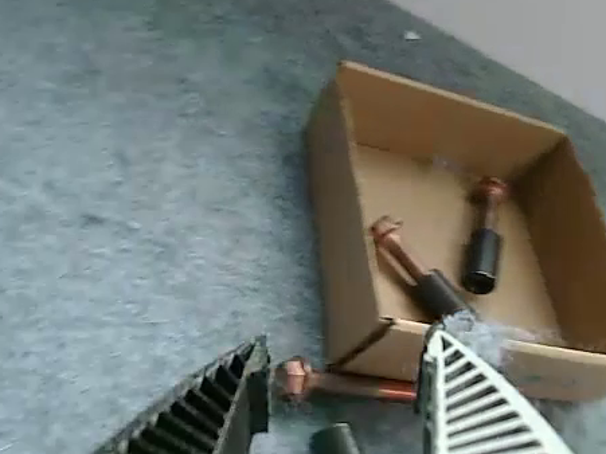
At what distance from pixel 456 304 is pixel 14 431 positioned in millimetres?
198

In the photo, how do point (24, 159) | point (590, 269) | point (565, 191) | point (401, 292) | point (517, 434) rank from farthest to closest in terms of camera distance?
1. point (565, 191)
2. point (590, 269)
3. point (401, 292)
4. point (24, 159)
5. point (517, 434)

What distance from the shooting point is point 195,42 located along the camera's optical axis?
0.359m

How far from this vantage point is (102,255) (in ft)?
0.833

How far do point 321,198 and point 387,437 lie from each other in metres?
0.118

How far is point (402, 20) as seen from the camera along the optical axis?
1.539 feet

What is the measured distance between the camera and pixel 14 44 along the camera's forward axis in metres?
0.303

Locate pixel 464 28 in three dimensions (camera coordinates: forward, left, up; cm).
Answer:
(48.0, -12.5, 15.3)

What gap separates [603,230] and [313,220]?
15.9 centimetres

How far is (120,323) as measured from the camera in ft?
0.786

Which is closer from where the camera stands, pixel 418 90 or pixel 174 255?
pixel 174 255

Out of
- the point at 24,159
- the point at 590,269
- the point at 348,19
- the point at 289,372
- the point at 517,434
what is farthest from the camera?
the point at 348,19

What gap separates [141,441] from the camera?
94mm

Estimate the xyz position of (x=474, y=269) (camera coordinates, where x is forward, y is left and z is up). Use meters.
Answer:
(0.319, -0.091, -0.022)

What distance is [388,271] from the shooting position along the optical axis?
1.021 ft

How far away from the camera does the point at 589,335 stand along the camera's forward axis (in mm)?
324

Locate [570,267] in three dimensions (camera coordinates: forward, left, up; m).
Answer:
(0.345, -0.152, -0.023)

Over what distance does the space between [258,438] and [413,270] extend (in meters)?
0.116

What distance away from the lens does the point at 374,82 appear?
32.1 centimetres

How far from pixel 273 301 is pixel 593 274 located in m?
0.181

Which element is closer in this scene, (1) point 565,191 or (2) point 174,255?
(2) point 174,255

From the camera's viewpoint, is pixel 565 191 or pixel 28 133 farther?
pixel 565 191

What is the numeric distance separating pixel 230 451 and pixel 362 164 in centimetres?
26.4
